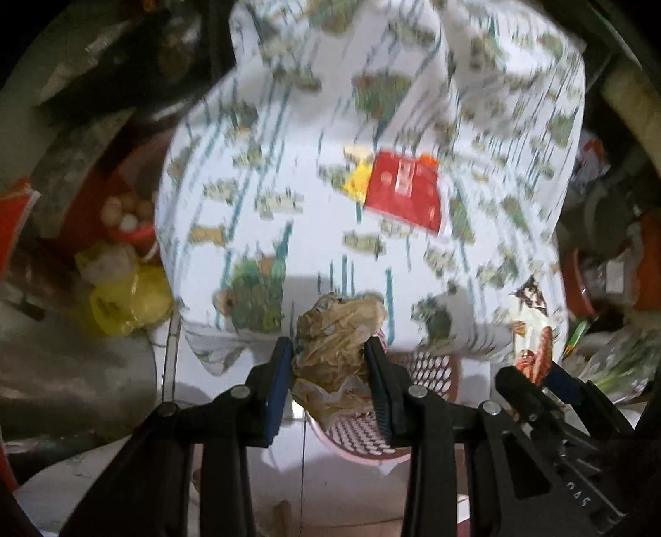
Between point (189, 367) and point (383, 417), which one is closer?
point (383, 417)

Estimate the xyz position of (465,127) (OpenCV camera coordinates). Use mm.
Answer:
(216, -237, 304)

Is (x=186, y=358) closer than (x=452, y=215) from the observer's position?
No

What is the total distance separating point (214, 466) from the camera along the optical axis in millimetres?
44

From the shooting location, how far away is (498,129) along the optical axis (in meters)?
0.302

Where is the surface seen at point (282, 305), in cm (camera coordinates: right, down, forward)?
(-4.0, 2.4, 22.1)

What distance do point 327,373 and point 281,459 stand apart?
0.496m

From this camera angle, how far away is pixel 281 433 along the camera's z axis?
0.464 meters

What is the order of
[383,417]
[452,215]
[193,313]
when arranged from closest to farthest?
[383,417] → [193,313] → [452,215]

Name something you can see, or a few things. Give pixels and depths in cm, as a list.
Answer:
- pink perforated basket (430, 372): 40.7 cm
- patterned white tablecloth (269, 145): 28.5 cm
- yellow plastic bag (128, 302): 30.5 cm
- flat red packet (403, 192): 27.3 cm

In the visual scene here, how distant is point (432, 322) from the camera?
23.7cm

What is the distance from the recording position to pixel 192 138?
25.4cm

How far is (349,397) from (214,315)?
5.97 inches

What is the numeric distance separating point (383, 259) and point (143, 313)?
38.0 centimetres

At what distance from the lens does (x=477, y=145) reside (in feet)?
1.086

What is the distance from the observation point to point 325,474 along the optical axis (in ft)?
1.445

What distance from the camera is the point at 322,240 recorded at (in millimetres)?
251

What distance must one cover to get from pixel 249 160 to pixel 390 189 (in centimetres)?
17.2
